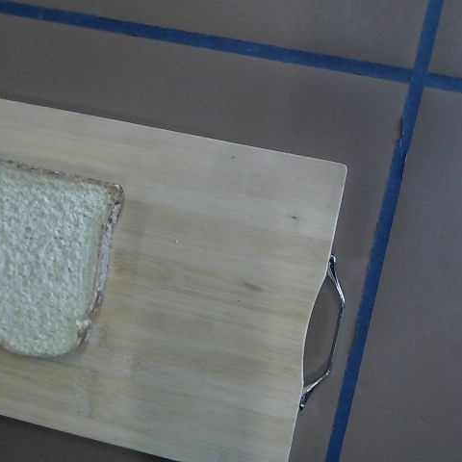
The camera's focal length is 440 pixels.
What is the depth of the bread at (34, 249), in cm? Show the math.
Real size ≈ 14.0 cm
Edge pixels: (12, 352), (51, 171)
Size in pixels = √((51 - 12)² + (352 - 171)²) = 185 px
Distance from the camera = focal length · real size / size in pixels = 440 · 14.0 / 185 = 33.3 cm
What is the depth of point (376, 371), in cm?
33.3
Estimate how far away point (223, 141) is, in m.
0.336
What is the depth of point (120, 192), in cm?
33.1
